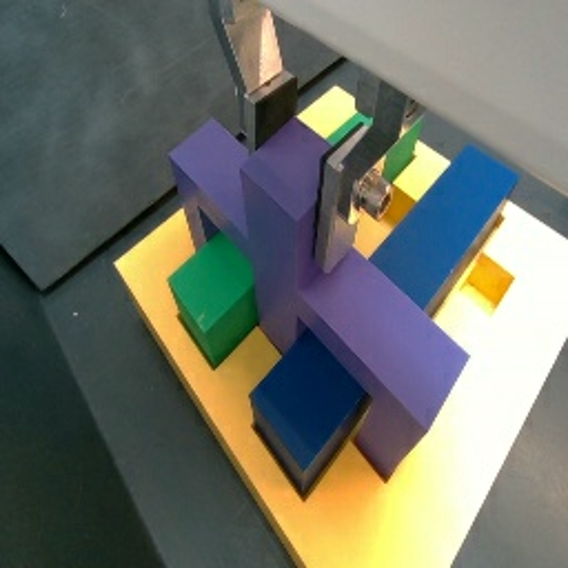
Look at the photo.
Distance of the point at [218, 218] from the lens? Reply in plain English. -> The depth is 0.176 m.
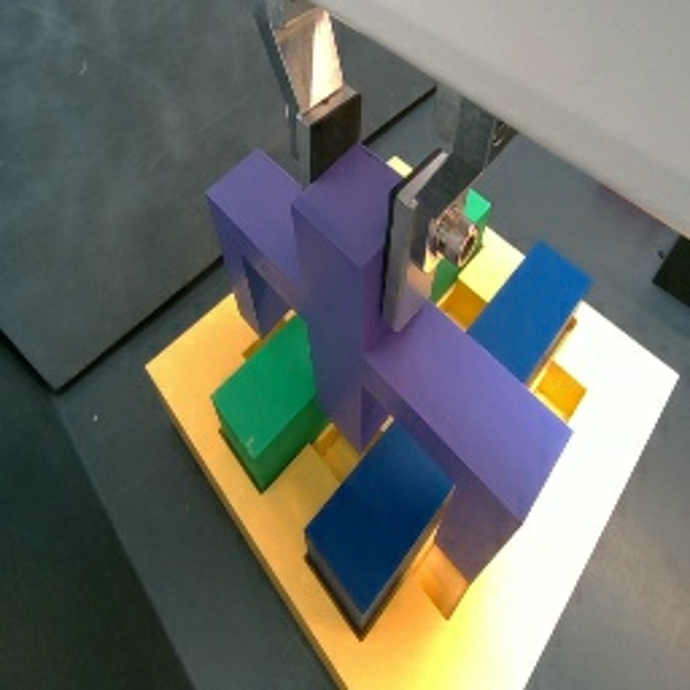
Distance of the point at [440, 63] from the lens? Reply in plain English. -> The depth is 0.067 m.
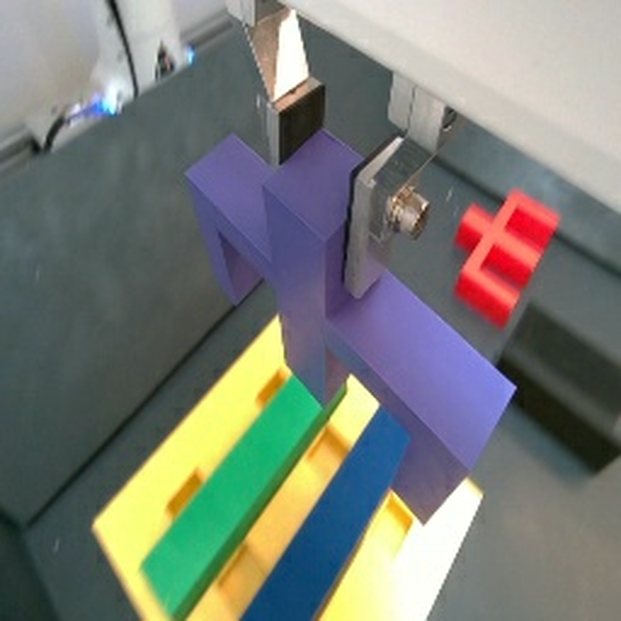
Distance of the point at [112, 105] from the lens? Reply in plain English. -> The depth is 0.553 m.
